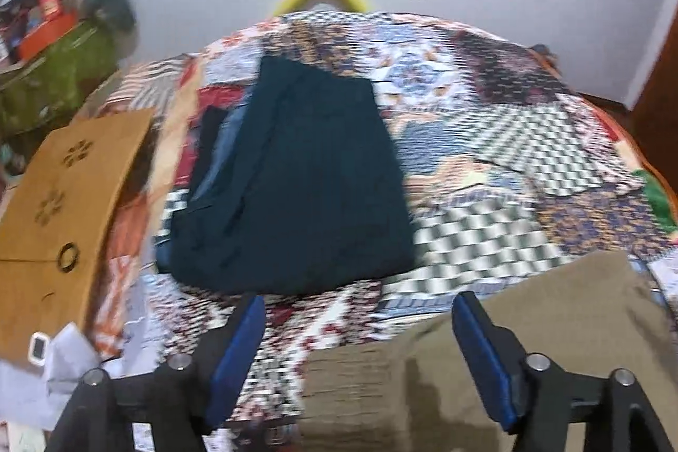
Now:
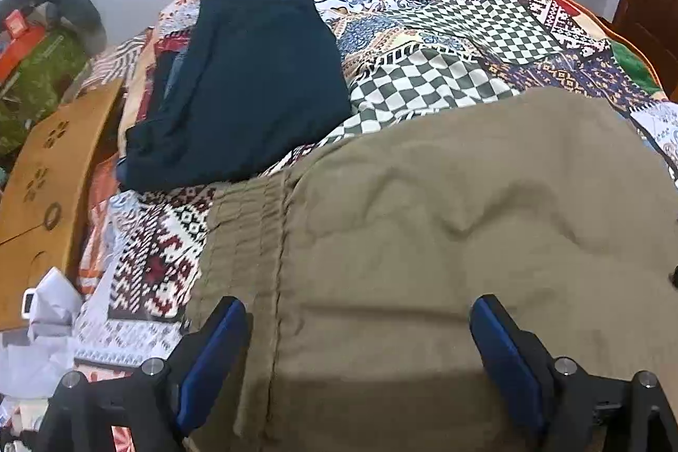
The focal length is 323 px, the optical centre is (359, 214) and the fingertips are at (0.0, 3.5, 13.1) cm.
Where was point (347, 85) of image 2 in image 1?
[408, 217]
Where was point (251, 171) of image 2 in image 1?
[307, 292]
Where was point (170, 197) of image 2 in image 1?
[216, 295]
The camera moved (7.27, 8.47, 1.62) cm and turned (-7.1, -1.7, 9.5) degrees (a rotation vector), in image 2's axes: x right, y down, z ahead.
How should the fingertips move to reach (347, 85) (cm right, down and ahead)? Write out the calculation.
Match in image 1: (408, 217)
Lens distortion: too large to triangulate
Depth by eye ≈ 29.8 cm
Right of the camera ≈ -1.2 cm
Down from the camera ≈ -12.5 cm
From the fingertips = (right, down, depth) - fingertips = (-1.2, -12.5, 29.8) - (0.0, 3.5, 13.1) = (-1.2, -16.0, 16.7) cm
Between the fingers? no
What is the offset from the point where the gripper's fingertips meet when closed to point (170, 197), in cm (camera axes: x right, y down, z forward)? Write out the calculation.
Match in image 1: (216, 295)
Lens distortion: too large to triangulate
Depth by eye ≈ 29.7 cm
Right of the camera ≈ -19.8 cm
Down from the camera ≈ -1.8 cm
From the fingertips = (right, down, depth) - fingertips = (-19.8, -1.8, 29.7) - (0.0, 3.5, 13.1) = (-19.8, -5.3, 16.6) cm
Between the fingers? no
